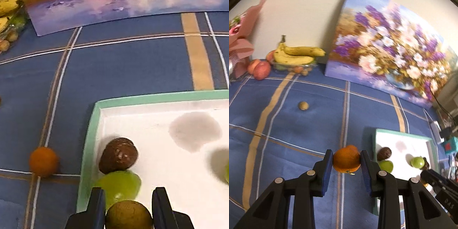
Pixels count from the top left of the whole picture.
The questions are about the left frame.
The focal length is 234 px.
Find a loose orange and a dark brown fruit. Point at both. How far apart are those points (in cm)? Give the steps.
Loose orange: pixel (43, 161), depth ≈ 25.5 cm
Dark brown fruit: pixel (118, 155), depth ≈ 23.4 cm
Offset across the image ≈ 8.7 cm
Depth offset = 25.5 - 23.4 = 2.1 cm
Straight-line distance = sqrt(offset across the image^2 + depth offset^2) = sqrt(8.7^2 + 2.1^2) = 8.9 cm
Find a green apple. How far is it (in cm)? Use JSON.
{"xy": [121, 184], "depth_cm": 21.5}
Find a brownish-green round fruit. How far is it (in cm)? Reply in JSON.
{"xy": [129, 224], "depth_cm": 10.7}
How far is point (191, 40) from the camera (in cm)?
32.7
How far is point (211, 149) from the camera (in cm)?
24.3
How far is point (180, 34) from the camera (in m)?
0.341
